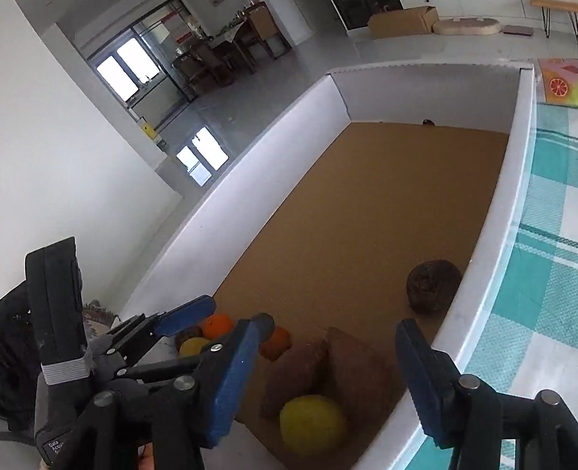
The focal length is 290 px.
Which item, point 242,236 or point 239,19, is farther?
point 239,19

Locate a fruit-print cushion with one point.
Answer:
[567,82]

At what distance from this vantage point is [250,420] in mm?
236

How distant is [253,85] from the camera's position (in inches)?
123.66

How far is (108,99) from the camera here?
7.461 feet

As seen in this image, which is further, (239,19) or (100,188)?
(239,19)

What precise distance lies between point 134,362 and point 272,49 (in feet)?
14.07

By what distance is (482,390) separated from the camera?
0.194 feet

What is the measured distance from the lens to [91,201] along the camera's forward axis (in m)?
1.49

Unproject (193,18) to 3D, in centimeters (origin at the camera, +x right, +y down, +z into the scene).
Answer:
(-181.3, -379.6, 391.4)

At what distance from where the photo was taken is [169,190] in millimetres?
1860

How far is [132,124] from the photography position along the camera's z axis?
2502mm

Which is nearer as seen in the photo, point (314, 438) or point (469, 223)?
point (314, 438)

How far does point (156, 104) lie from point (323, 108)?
497.9cm

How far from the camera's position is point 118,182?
158.4cm

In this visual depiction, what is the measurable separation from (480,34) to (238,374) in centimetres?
262.6

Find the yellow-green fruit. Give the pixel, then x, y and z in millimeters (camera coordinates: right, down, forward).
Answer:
(313, 425), at (14, 132, 172)

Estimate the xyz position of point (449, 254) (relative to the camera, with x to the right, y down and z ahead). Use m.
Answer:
(0.145, 0.017, 0.236)

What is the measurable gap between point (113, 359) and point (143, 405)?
106 millimetres
